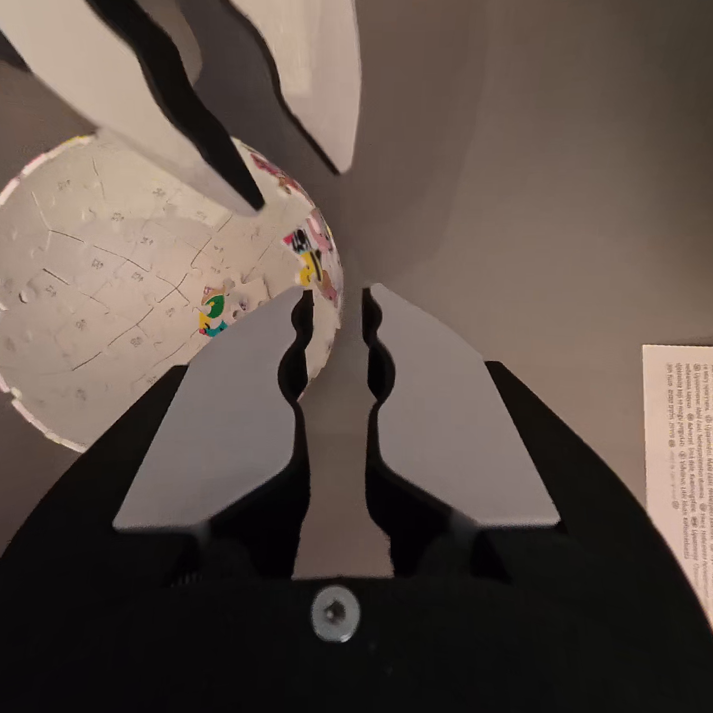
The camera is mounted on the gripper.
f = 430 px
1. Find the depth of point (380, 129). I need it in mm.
approximately 223 mm
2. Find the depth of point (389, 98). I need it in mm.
approximately 222 mm
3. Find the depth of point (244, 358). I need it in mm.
approximately 97 mm
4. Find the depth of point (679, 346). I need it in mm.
approximately 193 mm
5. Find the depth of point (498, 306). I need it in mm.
approximately 209 mm
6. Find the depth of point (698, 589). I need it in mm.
approximately 191 mm
